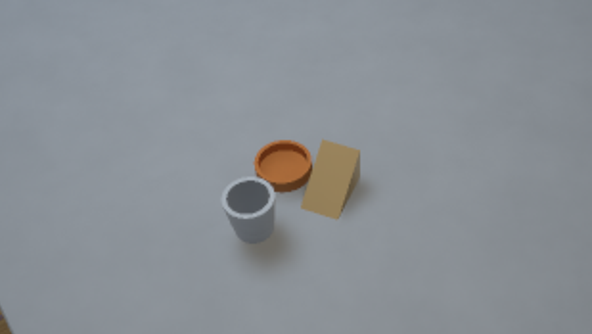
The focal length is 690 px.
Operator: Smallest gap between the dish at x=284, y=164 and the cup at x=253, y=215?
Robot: 1.1 inches.
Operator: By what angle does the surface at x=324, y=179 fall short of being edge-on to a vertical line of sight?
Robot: 56°.
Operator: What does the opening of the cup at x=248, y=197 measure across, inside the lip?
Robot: 1.6 inches.
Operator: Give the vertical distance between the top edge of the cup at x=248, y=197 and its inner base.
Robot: 1.8 inches.
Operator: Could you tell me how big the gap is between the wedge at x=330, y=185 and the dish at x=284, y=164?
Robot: 0.3 inches.
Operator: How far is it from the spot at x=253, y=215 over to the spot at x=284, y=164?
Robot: 4.5 inches.
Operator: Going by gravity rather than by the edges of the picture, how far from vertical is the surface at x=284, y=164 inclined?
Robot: 90°.
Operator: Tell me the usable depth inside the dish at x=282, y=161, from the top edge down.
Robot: 0.4 inches.
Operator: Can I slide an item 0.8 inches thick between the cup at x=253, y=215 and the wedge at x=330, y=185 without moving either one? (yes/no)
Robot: Yes.
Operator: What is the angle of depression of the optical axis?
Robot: 49°.
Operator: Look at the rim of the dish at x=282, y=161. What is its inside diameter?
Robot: 2.0 inches.
